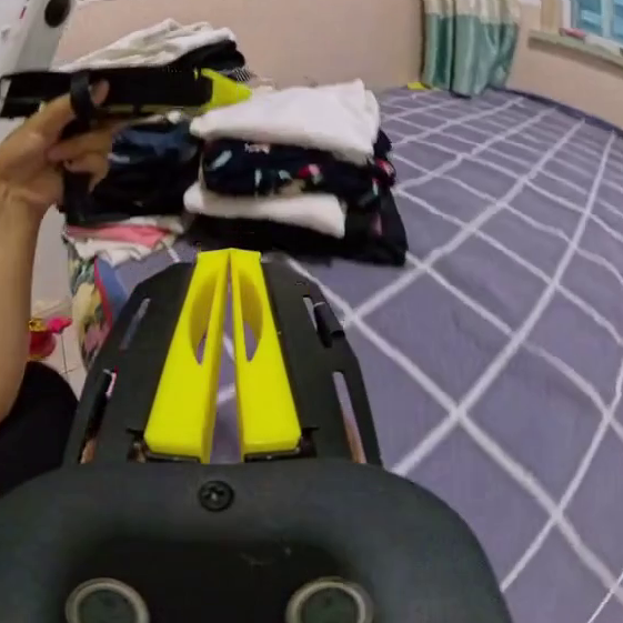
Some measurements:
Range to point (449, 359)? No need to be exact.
20 inches
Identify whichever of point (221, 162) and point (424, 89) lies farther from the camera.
Point (424, 89)
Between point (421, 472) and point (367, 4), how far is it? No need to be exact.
87 inches
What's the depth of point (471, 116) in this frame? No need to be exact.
55 inches
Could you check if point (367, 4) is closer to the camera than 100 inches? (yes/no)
Yes
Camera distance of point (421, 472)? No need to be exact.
15 inches
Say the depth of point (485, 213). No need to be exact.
30 inches
